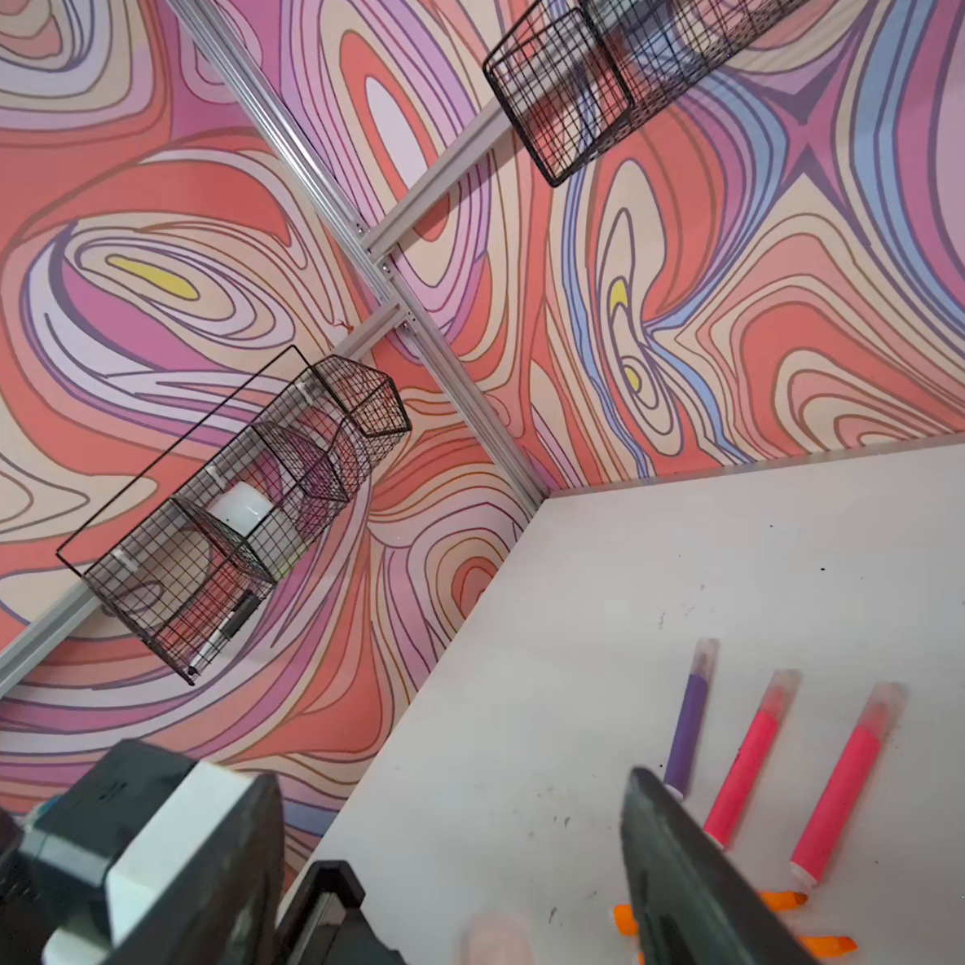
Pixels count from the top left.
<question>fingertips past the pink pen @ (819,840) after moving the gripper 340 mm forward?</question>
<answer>yes</answer>
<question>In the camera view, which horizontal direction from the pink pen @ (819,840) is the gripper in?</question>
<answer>left</answer>
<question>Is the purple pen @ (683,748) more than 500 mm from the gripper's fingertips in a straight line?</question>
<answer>no</answer>
